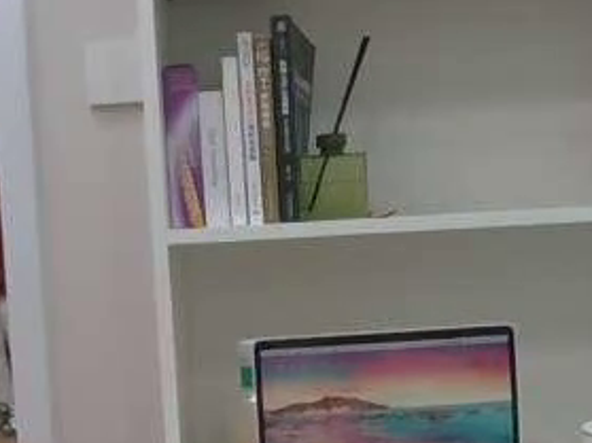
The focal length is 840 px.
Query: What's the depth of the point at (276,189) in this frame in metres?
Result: 1.05
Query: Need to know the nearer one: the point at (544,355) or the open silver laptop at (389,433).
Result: open silver laptop at (389,433)
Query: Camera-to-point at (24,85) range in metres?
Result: 1.22
